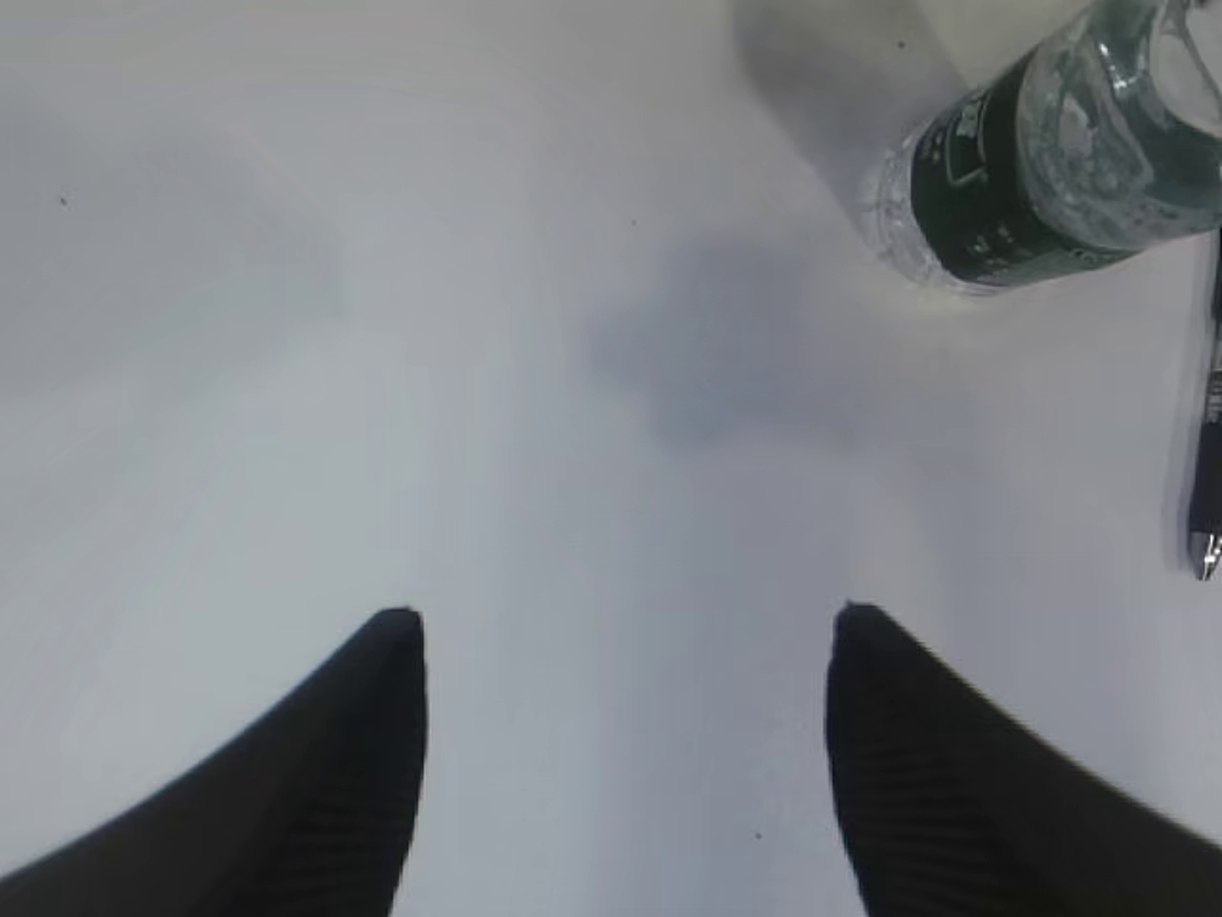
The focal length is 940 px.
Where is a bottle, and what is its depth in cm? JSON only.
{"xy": [1075, 163], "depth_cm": 20.8}
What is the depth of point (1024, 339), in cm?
30.6
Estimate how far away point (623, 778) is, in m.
0.28
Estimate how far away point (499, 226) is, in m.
0.28
